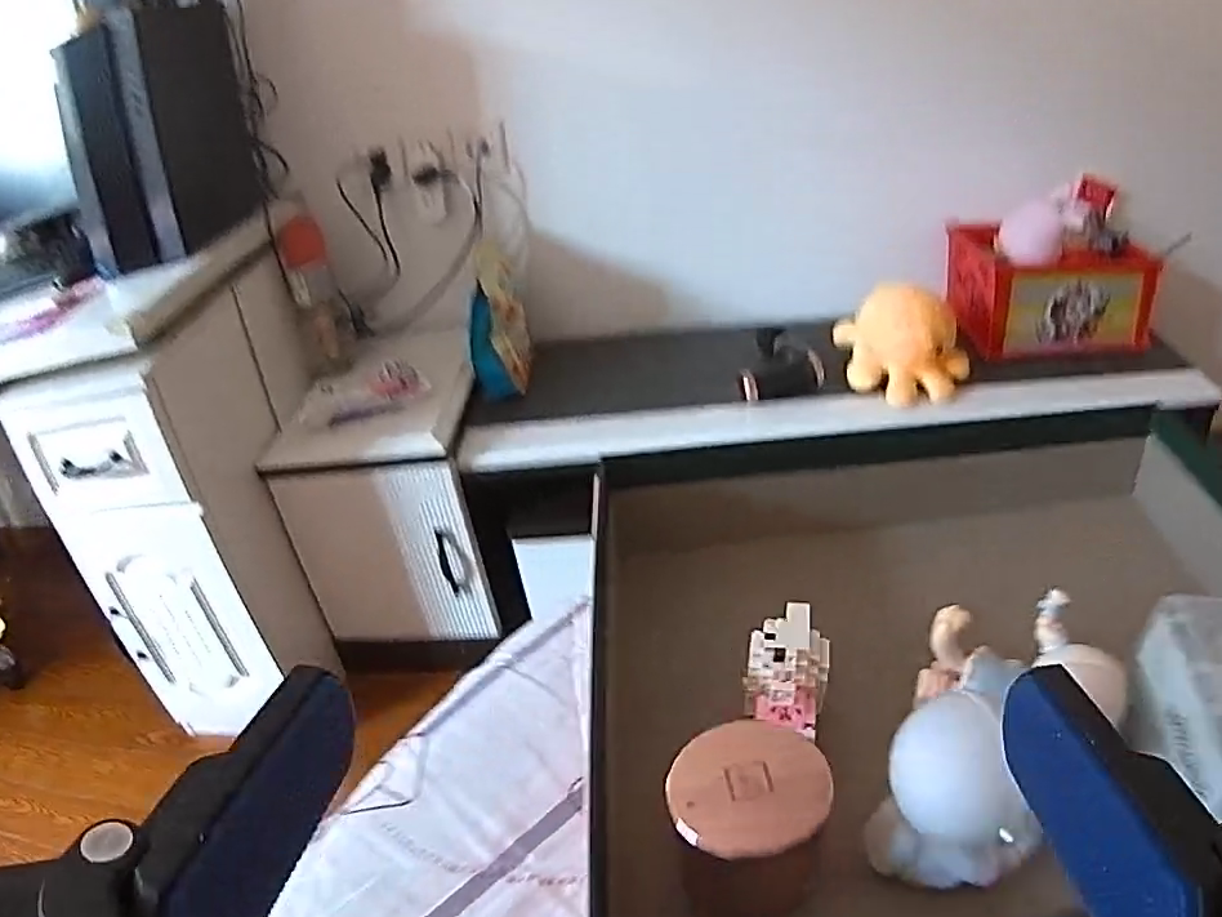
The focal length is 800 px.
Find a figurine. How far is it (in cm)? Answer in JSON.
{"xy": [788, 657], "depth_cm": 25.0}
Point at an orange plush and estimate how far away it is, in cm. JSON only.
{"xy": [901, 332], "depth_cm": 107.1}
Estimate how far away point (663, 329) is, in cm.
135.2
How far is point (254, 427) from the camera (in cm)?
102.2
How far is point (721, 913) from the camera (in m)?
0.209
